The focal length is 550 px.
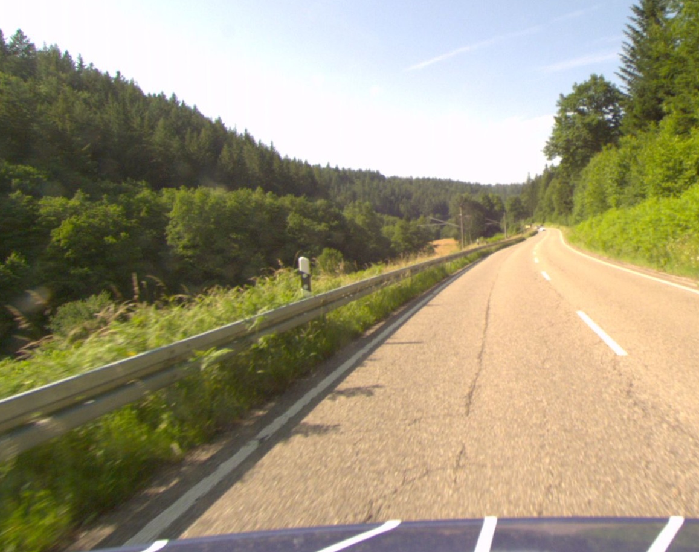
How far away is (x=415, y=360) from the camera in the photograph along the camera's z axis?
7.58 metres

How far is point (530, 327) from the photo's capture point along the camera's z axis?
9.35 meters

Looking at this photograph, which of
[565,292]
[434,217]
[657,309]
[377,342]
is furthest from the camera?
[434,217]

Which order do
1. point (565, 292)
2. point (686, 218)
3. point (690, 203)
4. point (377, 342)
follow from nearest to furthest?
point (377, 342), point (565, 292), point (686, 218), point (690, 203)

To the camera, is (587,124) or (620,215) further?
(587,124)

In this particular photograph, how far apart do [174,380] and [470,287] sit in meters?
13.2

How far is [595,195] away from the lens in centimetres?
4841

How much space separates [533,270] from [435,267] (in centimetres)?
635

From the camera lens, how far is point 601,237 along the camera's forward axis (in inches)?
1396

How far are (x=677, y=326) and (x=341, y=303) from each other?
577 cm

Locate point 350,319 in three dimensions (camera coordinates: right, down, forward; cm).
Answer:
(11, 75, 992)

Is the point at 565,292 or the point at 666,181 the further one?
the point at 666,181

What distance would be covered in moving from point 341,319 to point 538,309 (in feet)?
13.9

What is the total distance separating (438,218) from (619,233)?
125 feet

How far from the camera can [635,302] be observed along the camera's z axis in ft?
37.9

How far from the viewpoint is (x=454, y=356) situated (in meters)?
7.68

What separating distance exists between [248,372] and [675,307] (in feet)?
29.3

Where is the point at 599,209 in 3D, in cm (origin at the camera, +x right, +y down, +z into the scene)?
(2289, -606, 4654)

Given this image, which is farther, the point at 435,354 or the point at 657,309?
the point at 657,309

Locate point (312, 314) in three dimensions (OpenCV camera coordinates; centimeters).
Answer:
(-42, 52, 814)

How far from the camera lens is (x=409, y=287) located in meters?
13.5

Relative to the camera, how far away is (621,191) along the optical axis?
34.6 meters

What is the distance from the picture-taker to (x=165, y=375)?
4860 millimetres
